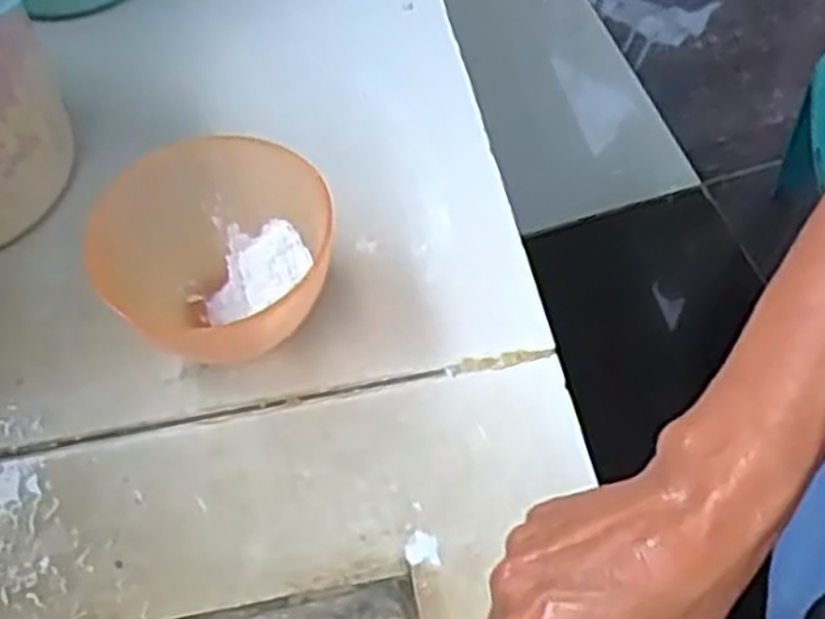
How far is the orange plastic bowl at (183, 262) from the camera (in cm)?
52.8
